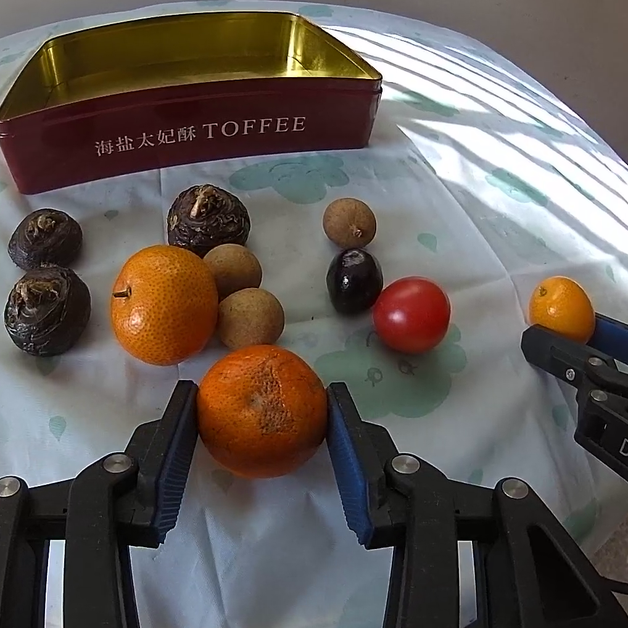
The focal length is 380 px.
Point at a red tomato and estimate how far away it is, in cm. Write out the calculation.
Pixel: (411, 314)
Edges: (411, 276), (411, 355)
Size in pixels = 355 - 276 = 79 px
Actual size: about 3.0 cm
Distance from the camera = focal length * actual size / size in pixels = 380 * 3.0 / 79 = 14.4 cm
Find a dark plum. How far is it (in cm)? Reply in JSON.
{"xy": [354, 280], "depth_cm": 14.6}
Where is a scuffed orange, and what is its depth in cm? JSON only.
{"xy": [261, 410], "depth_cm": 9.9}
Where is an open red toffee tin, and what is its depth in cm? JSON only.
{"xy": [190, 134], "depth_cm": 19.6}
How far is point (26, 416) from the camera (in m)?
0.12
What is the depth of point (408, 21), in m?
0.51
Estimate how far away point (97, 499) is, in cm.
6.3
